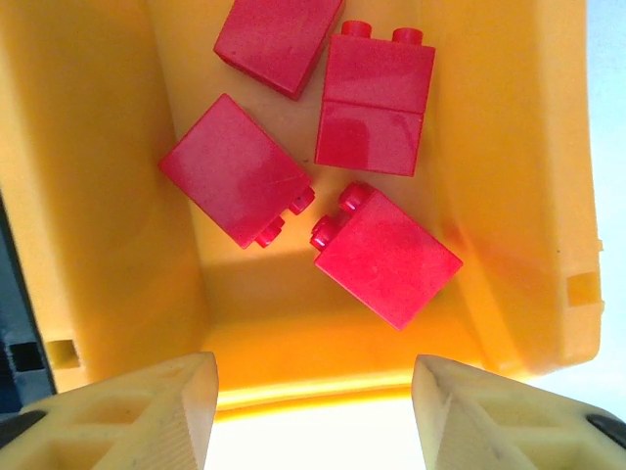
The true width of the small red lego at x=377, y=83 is 30 mm.
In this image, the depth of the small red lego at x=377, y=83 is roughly 111 mm.
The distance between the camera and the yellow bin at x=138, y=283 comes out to 108 mm.
